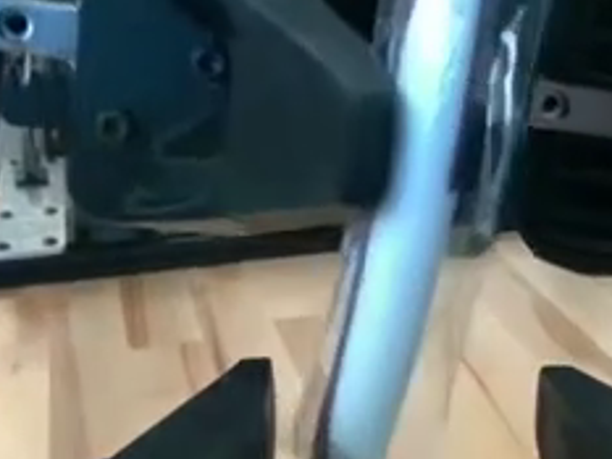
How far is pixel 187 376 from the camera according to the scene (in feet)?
1.633

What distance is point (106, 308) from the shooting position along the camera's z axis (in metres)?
0.580

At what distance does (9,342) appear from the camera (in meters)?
0.536

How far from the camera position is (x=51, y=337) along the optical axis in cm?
54.2

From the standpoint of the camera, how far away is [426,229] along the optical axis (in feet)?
0.333

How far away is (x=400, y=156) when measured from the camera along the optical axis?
0.336ft

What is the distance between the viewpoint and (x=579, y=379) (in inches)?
3.89

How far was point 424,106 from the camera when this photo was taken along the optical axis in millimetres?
101

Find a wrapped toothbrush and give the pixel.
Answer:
(408,163)
